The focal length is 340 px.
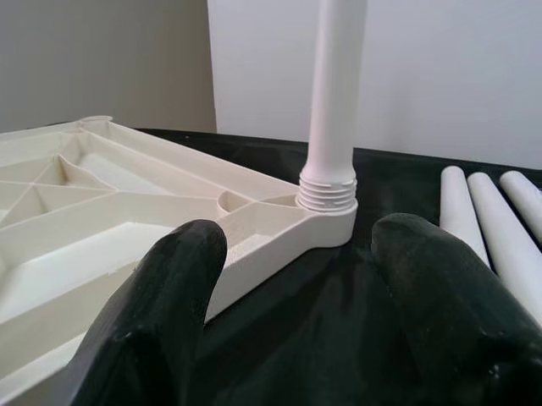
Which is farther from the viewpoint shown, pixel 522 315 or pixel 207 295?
pixel 207 295

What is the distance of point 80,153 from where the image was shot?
413 mm

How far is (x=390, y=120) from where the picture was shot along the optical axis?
43.6cm

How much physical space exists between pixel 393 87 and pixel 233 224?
0.995 ft

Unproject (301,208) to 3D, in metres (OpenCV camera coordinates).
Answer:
(0.021, 0.007, 0.243)

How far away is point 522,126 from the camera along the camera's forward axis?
0.38 m

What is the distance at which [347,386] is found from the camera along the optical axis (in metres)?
0.15

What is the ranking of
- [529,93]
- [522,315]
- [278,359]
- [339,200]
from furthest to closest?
[529,93] → [339,200] → [278,359] → [522,315]

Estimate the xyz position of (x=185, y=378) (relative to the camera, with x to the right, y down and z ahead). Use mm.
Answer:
(-17, 35, 67)

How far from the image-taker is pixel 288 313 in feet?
0.63

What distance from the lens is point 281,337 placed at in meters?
0.17

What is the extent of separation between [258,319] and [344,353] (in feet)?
0.16

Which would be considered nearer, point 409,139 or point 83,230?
point 83,230

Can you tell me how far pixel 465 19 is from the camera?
1.225 feet

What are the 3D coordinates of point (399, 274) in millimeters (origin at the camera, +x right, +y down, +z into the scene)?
(31, 18, 82)

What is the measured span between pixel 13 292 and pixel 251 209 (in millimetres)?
151

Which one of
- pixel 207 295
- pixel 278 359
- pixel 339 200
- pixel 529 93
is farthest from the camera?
pixel 529 93

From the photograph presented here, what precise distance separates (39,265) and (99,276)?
0.09 meters

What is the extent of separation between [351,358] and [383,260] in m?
0.09

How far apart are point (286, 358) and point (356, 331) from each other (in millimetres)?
41

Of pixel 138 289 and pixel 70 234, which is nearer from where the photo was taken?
pixel 138 289

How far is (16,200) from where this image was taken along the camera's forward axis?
261 mm

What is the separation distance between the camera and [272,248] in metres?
0.21
